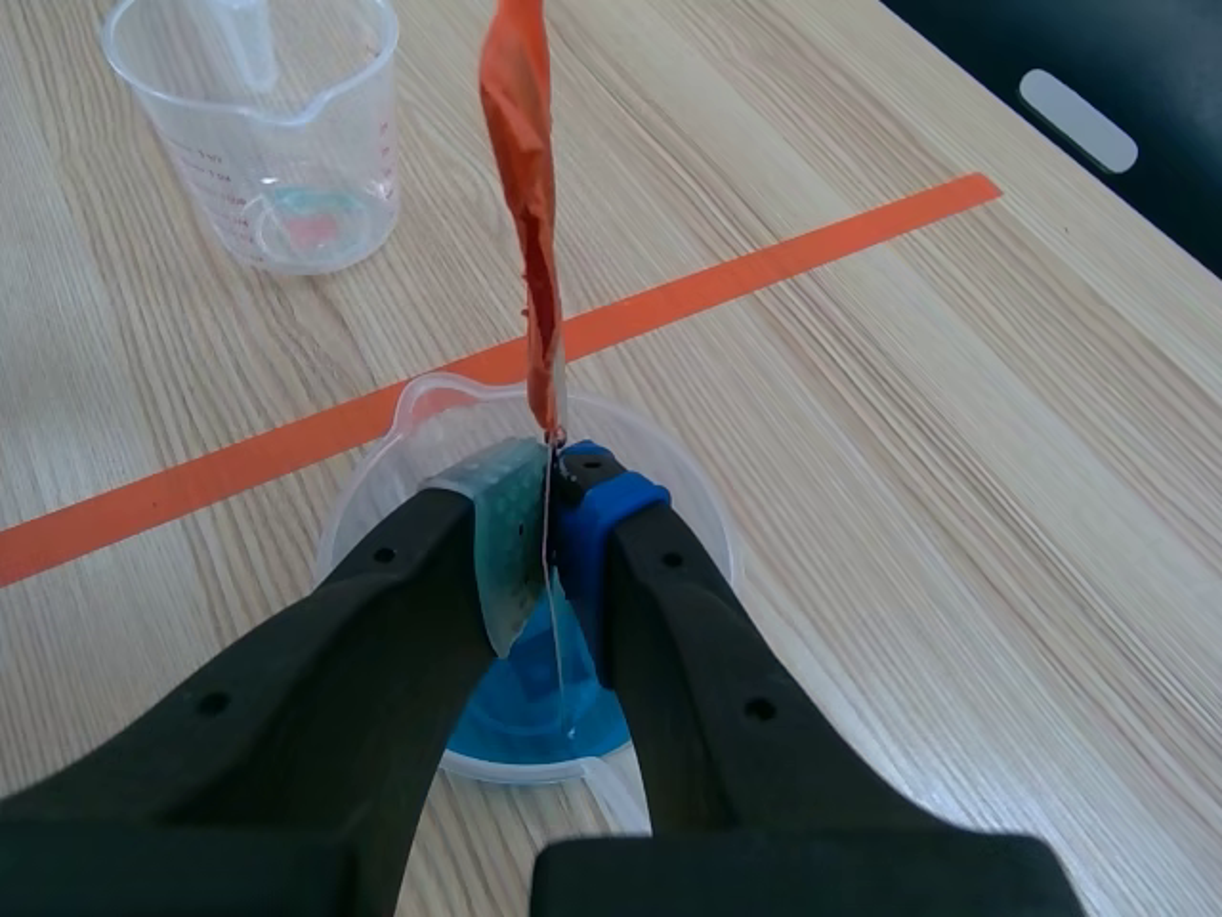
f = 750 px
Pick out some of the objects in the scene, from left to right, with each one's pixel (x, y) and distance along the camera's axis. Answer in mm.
orange tape strip: [117, 514], 250 mm
clear plastic measuring cup: [275, 117], 232 mm
clear plastic measuring cup: [516, 726], 225 mm

